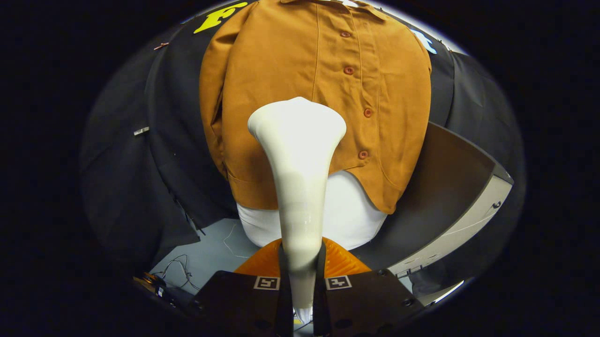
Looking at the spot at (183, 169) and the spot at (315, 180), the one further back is the spot at (183, 169).
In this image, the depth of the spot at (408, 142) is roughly 21.7 cm.
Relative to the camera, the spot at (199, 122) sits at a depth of 53.1 cm.
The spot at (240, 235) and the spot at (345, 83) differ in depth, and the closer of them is the spot at (345, 83).
